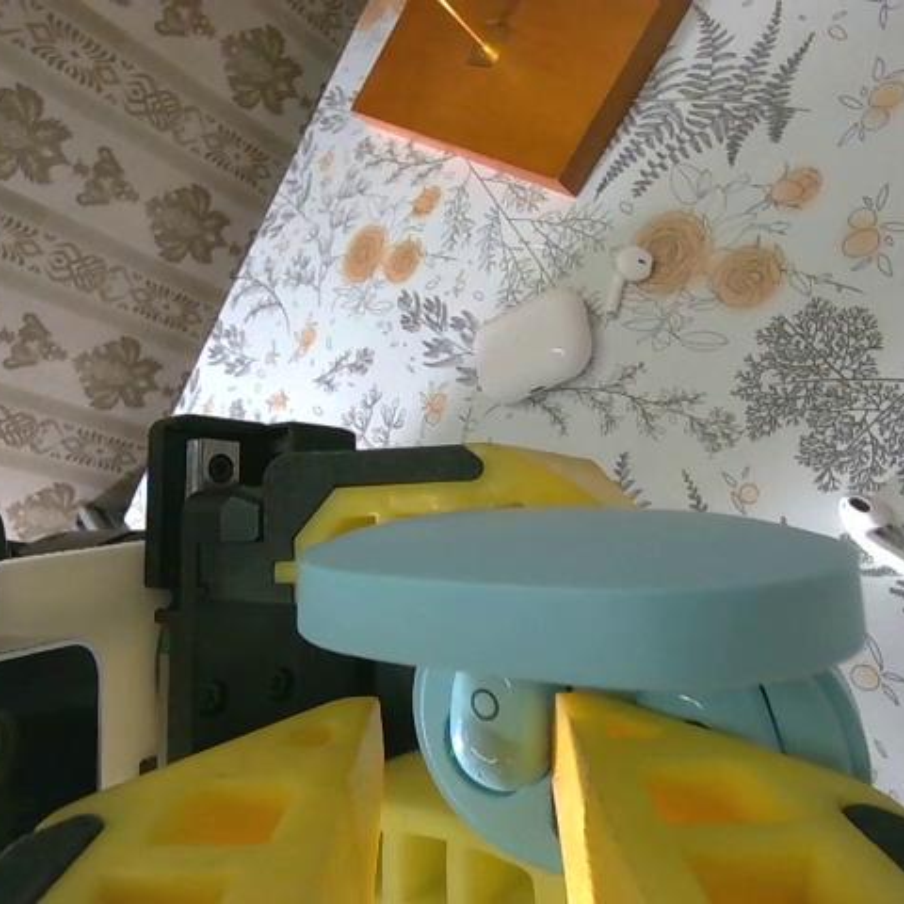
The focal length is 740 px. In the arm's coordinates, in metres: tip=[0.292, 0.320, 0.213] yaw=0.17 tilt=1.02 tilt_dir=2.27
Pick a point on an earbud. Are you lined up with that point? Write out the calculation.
Earbud: at (867, 518)
Going straight down, the gripper lands at: (488, 732)
Error right in the picture: about 0.019 m
Error up in the picture: about 0.066 m
Picture right, in the arm's axes = (cos(yaw), sin(yaw)) = (cos(0.17), sin(0.17)) = (0.986, 0.169)
Picture up, in the arm's axes = (-sin(yaw), cos(yaw)) = (-0.169, 0.986)
Move = error right * picture right + error up * picture up = 0.019 * (0.986, 0.169) + 0.066 * (-0.169, 0.986) = (0.008, 0.068) m
New position = tip + move = (0.292, 0.320) + (0.008, 0.068) = (0.300, 0.388) m
Length of the move = sqrt(0.008^2 + 0.068^2) = 0.068 m
Lined up (within 0.02 m)? 0.068 >= 0.02, so no
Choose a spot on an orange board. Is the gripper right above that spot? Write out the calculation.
Orange board: at (537, 113)
Going straight down, the gripper lands at: (488, 732)
Error right in the picture: about -0.084 m, ignoring height (the point only appears right of the landing spot because of the viewpoint)
Error up in the picture: about 0.304 m
Picture right, in the arm's axes = (cos(yaw), sin(yaw)) = (cos(0.17), sin(0.17)) = (0.986, 0.169)
Picture up, in the arm's axes = (-sin(yaw), cos(yaw)) = (-0.169, 0.986)
Move = error right * picture right + error up * picture up = -0.084 * (0.986, 0.169) + 0.304 * (-0.169, 0.986) = (-0.134, 0.286) m
New position = tip + move = (0.292, 0.320) + (-0.134, 0.286) = (0.158, 0.606) m
Length of the move = sqrt((-0.134)^2 + 0.286^2) = 0.316 m
Lined up (within 0.02 m)? 0.316 >= 0.02, so no
